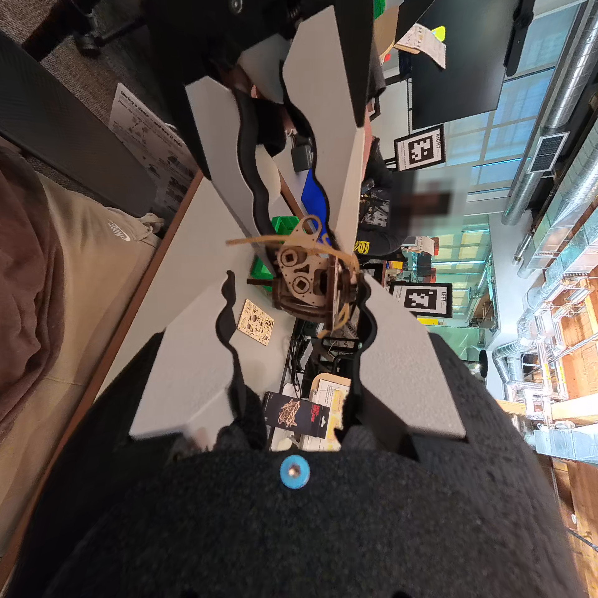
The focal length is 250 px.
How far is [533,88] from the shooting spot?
403.7 centimetres

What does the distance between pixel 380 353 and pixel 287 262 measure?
0.225 ft

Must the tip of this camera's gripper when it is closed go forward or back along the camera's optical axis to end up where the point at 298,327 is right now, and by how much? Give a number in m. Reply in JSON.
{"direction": "forward", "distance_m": 0.837}

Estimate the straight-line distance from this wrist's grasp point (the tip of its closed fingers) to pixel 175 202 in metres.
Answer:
0.871

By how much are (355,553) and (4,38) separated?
0.483 meters

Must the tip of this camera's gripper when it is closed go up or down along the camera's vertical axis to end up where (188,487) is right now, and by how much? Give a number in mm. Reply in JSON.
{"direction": "down", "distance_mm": 51}

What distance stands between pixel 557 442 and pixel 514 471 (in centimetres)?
470.4

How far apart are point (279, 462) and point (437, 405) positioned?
4.3cm

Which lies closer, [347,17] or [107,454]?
[107,454]

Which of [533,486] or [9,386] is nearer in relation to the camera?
[533,486]

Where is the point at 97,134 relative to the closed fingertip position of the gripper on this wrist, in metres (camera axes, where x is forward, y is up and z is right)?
(0.173, 0.198, -0.260)

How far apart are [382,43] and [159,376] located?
120.0cm

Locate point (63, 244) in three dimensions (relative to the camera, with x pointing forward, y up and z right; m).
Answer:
(0.375, 0.081, -0.353)

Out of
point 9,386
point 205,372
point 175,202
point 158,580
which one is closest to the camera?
point 158,580

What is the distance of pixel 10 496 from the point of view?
13.32 inches

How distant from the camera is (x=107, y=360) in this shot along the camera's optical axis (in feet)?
1.334

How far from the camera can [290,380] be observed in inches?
37.88

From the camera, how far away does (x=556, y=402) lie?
4010 mm

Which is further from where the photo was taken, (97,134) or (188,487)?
(97,134)

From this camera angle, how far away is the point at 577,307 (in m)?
4.084

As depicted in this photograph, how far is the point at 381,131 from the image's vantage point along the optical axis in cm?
476.8

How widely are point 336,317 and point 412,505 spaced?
0.300 feet

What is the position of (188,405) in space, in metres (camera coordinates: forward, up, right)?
(0.066, -0.028, -0.029)

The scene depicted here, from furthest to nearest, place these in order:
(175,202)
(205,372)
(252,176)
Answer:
(175,202) → (252,176) → (205,372)

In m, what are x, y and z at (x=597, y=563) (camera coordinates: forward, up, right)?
(3.252, -3.429, 3.869)

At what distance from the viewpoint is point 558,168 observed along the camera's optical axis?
166.80 inches

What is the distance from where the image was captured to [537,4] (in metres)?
3.034
